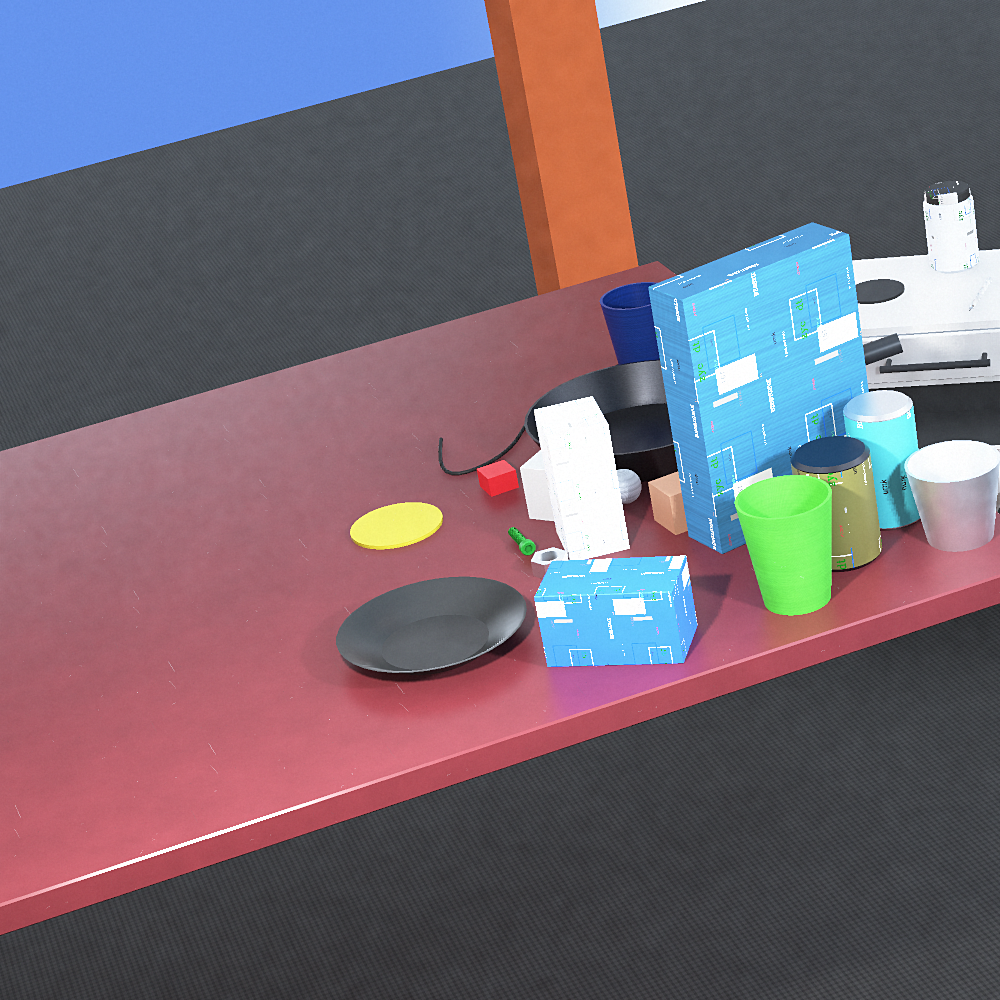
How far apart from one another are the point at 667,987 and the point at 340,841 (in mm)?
619

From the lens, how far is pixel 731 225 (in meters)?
5.528

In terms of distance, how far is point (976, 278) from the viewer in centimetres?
386.9

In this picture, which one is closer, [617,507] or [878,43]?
[617,507]

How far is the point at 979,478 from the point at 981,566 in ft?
0.268

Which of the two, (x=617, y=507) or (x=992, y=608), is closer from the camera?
(x=617, y=507)

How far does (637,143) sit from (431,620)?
150.84 inches

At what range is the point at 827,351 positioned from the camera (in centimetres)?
248.3

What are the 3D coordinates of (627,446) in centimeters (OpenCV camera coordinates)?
(13.6, -5.7, 274.5)

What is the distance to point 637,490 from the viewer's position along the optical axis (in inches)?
102.86

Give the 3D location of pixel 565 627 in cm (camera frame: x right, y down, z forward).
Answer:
(5.9, 11.5, 232.5)

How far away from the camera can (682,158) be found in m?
5.991

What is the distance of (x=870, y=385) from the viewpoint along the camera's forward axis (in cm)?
380.9

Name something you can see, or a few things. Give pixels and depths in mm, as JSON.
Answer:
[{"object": "ball", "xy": [628, 485], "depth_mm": 2607}]

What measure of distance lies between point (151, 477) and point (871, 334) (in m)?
1.294

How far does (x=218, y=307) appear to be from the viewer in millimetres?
5634

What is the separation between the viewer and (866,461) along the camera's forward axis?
2.380 meters
